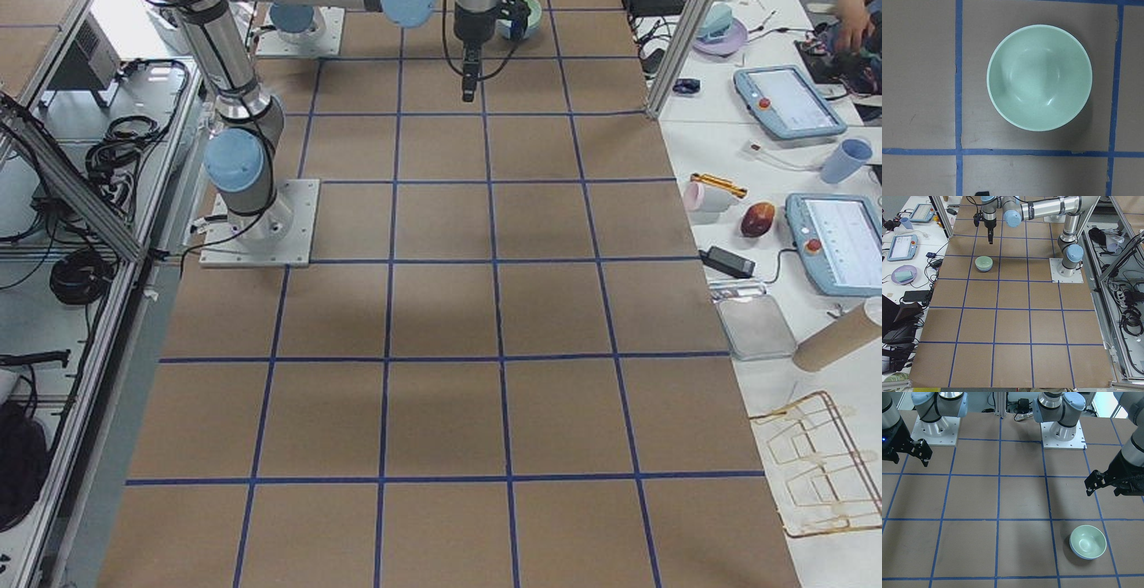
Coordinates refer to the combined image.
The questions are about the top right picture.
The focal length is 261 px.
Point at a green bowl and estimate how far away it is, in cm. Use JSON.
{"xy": [1039, 77], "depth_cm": 39.4}
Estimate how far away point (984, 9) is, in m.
0.388
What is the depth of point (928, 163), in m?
0.409
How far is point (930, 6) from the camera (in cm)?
38.4
